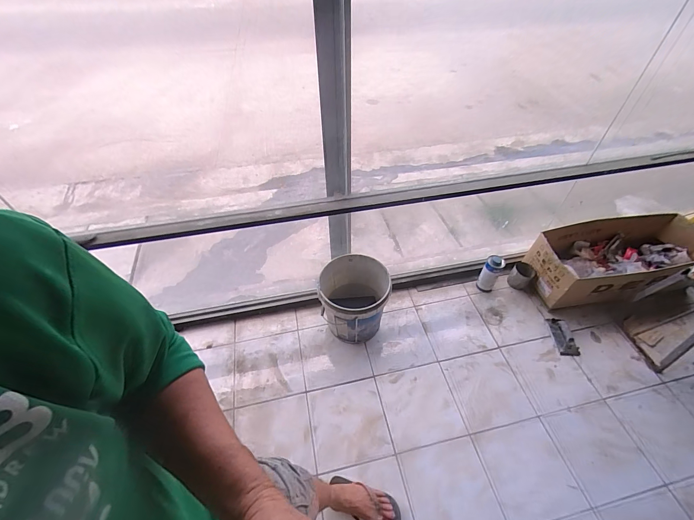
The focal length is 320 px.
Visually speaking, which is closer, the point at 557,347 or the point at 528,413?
the point at 528,413

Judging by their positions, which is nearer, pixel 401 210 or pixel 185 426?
pixel 185 426

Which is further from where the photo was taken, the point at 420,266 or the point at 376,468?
the point at 420,266

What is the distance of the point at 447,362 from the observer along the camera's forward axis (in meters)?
1.44

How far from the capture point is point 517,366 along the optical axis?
1.43 m

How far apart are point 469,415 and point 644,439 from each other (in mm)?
669

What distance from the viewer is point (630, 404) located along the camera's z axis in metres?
1.33

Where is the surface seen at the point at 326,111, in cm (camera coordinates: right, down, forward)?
(-7.1, -50.1, 107.1)

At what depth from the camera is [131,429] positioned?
0.30 meters

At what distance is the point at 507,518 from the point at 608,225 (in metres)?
1.52

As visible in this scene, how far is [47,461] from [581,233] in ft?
6.79

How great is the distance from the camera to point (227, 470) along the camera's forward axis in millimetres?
296

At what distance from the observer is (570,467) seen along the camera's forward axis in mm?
1159

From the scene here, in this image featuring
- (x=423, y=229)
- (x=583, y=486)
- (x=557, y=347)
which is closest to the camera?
(x=583, y=486)

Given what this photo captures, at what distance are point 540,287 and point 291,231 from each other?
1924 millimetres

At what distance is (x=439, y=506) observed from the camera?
1.09 m

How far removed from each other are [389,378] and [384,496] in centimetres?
43.1

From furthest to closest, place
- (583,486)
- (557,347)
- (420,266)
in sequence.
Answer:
(420,266), (557,347), (583,486)

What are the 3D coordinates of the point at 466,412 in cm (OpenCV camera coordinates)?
(48.6, 62.1, 128.9)

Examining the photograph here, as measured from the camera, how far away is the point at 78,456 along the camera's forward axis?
0.19m

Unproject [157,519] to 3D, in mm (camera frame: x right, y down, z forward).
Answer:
(-183, 251, 307)

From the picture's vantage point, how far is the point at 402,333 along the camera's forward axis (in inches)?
61.14

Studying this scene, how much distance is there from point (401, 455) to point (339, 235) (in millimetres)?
915
